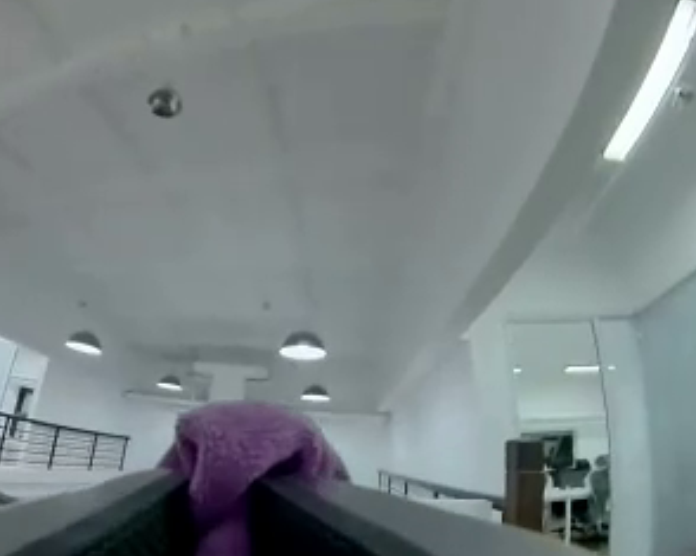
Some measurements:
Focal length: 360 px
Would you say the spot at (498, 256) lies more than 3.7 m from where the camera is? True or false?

False.

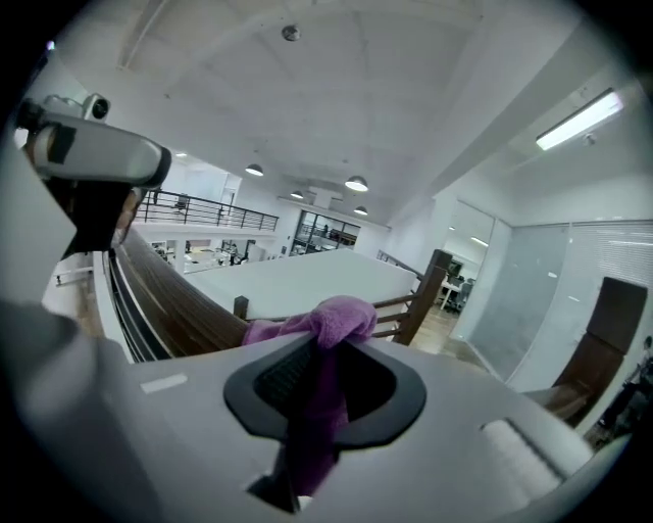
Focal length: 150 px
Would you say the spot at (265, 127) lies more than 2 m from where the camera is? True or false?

True.

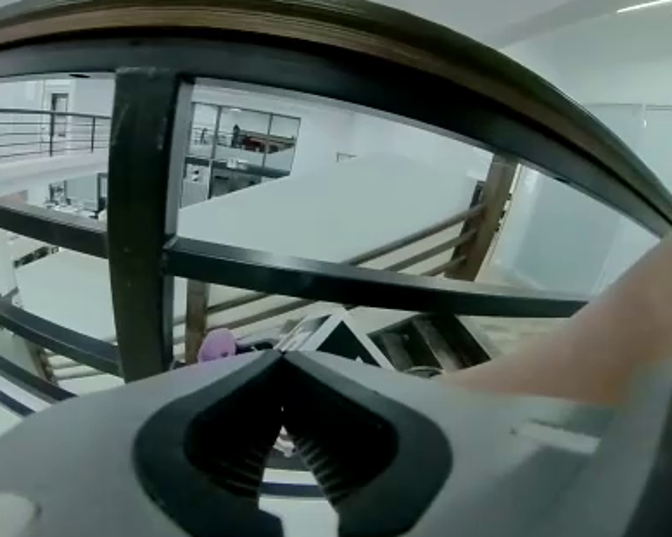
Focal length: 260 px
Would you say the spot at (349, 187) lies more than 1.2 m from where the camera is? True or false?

True.

